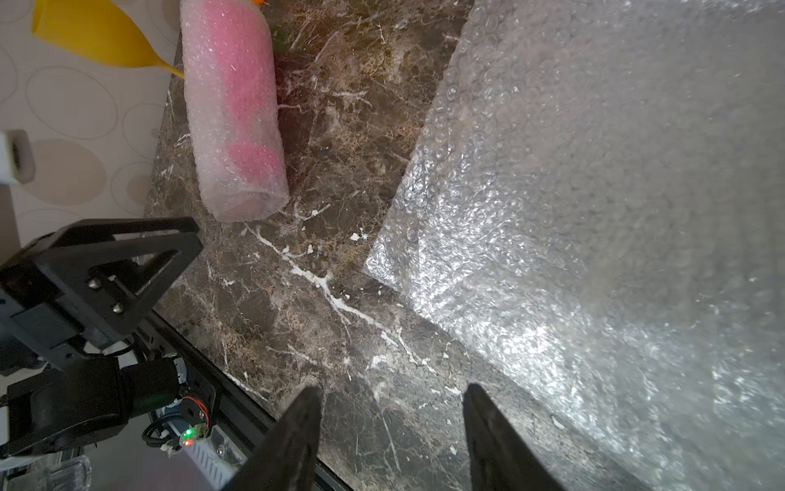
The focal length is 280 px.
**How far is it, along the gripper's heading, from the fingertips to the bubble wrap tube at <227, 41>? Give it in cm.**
29.0 cm.

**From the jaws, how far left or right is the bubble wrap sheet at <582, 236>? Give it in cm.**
12.1 cm right.

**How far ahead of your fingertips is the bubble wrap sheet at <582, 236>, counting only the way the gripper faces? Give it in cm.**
9.8 cm.

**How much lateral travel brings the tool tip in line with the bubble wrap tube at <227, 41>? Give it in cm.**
17.8 cm left.

